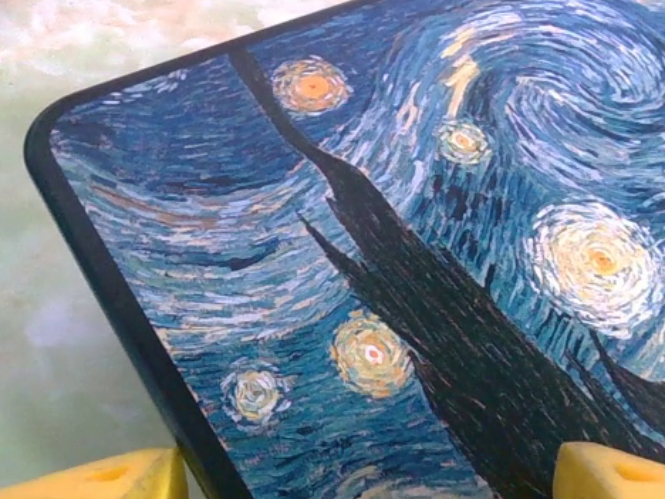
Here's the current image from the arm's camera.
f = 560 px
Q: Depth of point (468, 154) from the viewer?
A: roughly 12 cm
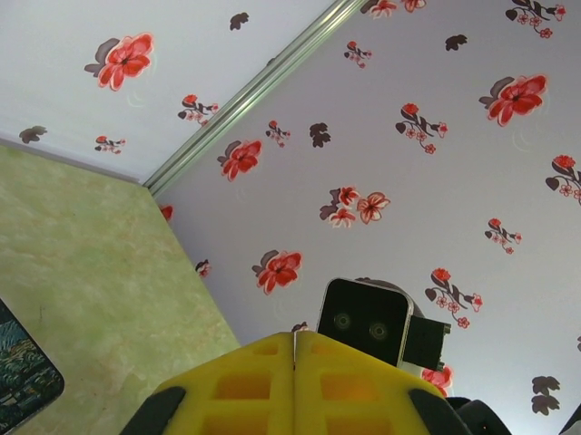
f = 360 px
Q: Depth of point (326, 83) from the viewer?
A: roughly 80 cm
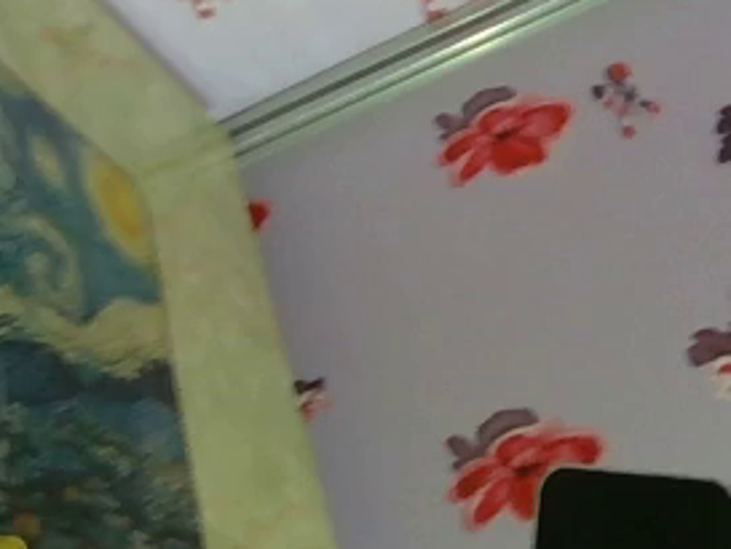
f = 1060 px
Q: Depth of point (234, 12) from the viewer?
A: roughly 82 cm
